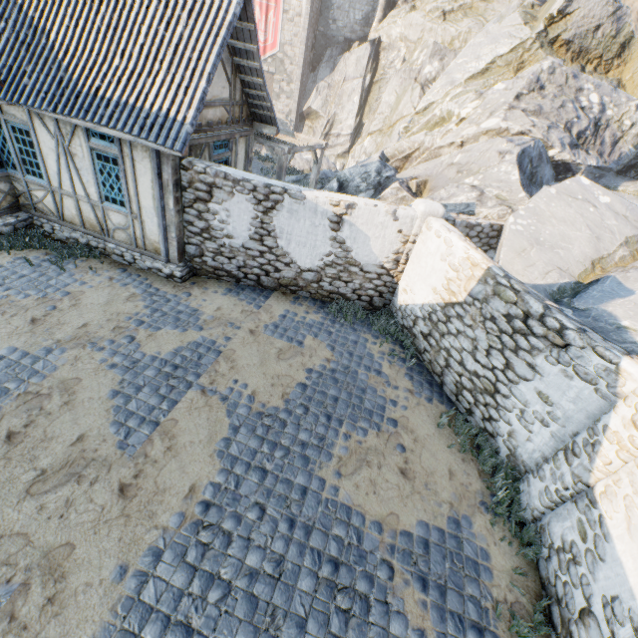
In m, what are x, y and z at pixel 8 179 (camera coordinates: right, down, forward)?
(-8.41, -3.77, 8.64)

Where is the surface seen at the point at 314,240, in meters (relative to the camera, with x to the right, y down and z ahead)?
(-0.12, -2.05, 8.37)

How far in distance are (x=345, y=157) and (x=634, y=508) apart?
3471cm

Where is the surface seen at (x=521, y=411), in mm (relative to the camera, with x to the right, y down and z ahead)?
(3689, 1677, 5801)

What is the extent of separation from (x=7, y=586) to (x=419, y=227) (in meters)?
9.13

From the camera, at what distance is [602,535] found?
409cm

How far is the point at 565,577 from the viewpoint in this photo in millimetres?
4391

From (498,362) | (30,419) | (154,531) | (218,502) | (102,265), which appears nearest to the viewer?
(154,531)

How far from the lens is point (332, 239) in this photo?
27.3ft

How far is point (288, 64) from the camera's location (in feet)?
110

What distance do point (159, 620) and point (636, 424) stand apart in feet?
20.4

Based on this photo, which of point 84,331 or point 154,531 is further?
point 84,331

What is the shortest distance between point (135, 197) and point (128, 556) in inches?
288

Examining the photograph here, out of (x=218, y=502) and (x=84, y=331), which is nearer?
(x=218, y=502)

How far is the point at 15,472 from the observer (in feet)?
14.8

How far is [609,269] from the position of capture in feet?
23.0

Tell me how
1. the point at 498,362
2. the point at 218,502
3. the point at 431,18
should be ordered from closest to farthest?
the point at 218,502 < the point at 498,362 < the point at 431,18

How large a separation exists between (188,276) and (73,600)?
22.5 feet

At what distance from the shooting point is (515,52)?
19.8 meters

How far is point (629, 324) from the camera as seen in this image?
512cm

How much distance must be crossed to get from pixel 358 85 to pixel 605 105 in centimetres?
2315

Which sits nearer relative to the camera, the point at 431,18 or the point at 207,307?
the point at 207,307

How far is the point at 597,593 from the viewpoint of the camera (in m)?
3.90
